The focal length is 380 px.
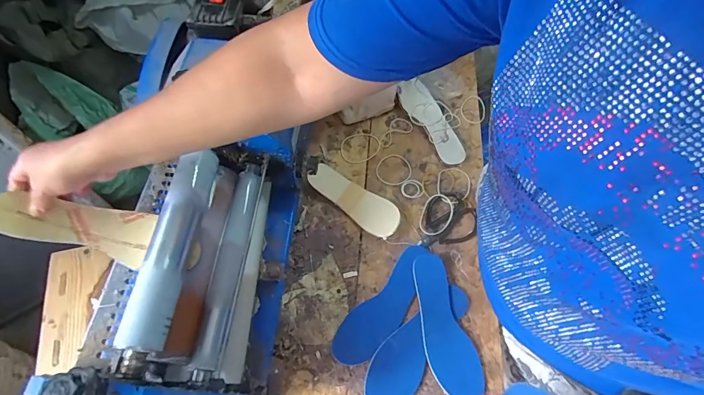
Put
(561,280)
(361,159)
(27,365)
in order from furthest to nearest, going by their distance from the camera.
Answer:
(27,365), (361,159), (561,280)

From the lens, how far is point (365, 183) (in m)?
0.728

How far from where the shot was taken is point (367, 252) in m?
0.662

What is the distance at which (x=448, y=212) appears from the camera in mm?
697

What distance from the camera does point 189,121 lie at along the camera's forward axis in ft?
1.177

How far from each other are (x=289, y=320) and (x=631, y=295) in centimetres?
47.8

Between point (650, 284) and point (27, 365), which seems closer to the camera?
point (650, 284)

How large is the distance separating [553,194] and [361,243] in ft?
1.520

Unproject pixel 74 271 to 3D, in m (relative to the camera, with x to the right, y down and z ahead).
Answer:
(-0.643, 0.172, 0.877)

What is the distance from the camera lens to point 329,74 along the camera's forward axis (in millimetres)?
314

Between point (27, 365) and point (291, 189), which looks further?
point (27, 365)

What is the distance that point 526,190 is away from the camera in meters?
0.254

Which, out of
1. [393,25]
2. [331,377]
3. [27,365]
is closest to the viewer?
[393,25]

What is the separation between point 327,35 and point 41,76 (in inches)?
57.29

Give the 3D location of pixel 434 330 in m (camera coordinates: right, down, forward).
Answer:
(0.129, 0.207, 0.587)

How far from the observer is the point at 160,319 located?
41.8 centimetres

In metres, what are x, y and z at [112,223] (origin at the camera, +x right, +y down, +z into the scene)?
(-0.305, 0.033, 0.480)

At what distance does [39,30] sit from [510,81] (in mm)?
1531

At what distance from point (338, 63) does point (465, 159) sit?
50.5cm

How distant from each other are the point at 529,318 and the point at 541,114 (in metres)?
0.215

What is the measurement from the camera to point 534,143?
0.227 metres

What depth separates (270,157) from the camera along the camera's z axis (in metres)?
0.578

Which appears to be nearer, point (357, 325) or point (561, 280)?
point (561, 280)
